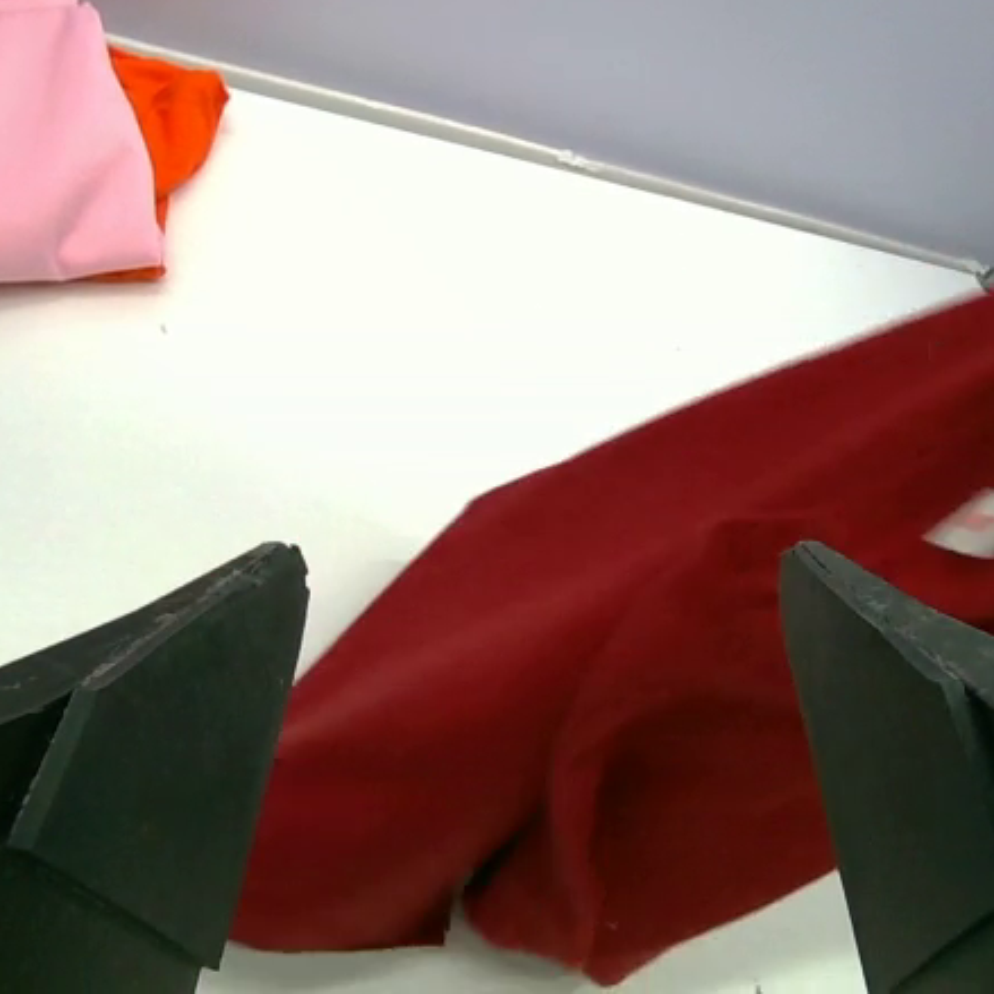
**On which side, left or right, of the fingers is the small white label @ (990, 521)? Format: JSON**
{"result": "right"}

